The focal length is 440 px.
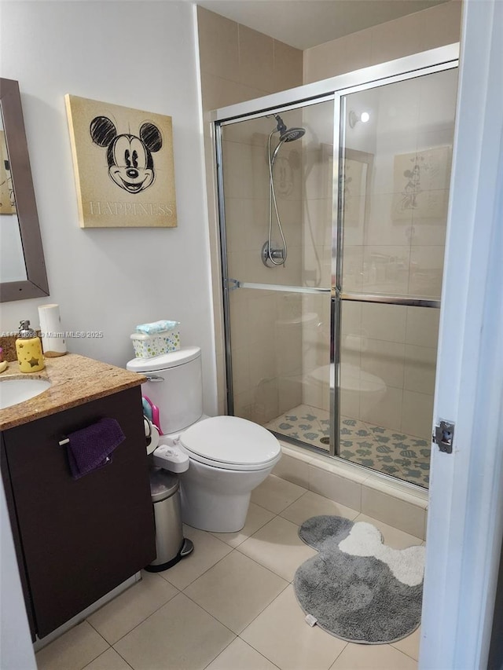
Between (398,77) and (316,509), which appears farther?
(316,509)

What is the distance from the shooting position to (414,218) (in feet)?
7.92

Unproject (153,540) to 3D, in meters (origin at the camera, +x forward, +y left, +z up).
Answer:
(1.75, 0.39, -0.81)

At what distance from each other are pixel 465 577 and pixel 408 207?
199cm

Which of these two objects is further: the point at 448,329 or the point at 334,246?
the point at 334,246

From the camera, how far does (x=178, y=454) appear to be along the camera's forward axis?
6.20 feet

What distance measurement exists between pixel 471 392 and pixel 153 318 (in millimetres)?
1749

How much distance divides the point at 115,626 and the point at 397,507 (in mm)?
1274

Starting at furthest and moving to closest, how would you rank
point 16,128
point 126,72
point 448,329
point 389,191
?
point 389,191 > point 126,72 > point 16,128 > point 448,329

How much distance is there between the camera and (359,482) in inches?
85.9

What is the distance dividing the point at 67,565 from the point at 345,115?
7.14 ft

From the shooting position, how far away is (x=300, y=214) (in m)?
2.82

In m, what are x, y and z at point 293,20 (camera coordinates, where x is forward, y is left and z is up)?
(2.40, -0.23, 1.70)

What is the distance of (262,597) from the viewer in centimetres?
171

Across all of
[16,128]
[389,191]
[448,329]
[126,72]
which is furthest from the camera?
[389,191]

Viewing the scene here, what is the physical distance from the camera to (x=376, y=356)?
2.73 meters

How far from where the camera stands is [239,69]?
2.47 metres

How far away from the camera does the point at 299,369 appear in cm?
295

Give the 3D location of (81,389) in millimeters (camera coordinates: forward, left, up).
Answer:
(1455, 557, -180)

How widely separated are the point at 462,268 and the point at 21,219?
1.62 metres

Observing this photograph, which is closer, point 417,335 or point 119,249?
point 119,249

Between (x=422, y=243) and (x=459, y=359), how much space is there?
5.88ft

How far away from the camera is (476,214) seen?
730 millimetres
